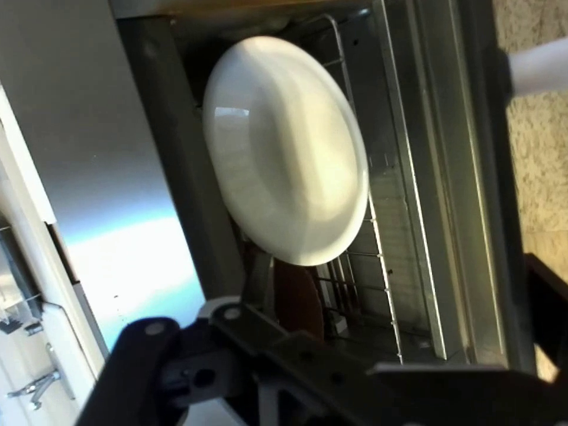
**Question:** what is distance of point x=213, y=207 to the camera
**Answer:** 0.203 meters

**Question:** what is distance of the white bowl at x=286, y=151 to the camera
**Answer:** 0.297 meters

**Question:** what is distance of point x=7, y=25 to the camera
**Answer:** 0.259 meters

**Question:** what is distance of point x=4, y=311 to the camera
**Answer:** 1.297 meters

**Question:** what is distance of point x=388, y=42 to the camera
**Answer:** 0.264 meters

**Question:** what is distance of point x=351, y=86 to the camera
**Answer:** 0.308 meters

